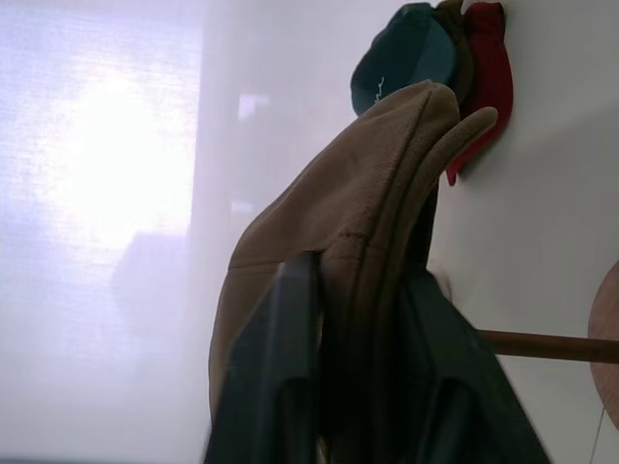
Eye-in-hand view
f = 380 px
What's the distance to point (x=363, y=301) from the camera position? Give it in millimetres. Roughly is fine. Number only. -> 73
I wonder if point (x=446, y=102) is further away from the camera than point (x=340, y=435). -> Yes
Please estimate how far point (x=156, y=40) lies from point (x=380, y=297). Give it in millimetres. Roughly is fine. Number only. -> 730
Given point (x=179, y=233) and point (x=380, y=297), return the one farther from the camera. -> point (x=179, y=233)
